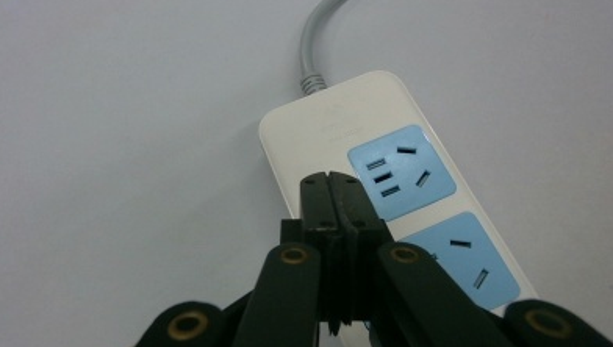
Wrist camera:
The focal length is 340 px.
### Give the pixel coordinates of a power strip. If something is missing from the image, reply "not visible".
(405, 183)

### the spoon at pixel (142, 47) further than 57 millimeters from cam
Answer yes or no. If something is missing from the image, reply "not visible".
not visible

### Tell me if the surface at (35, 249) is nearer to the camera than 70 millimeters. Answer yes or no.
no

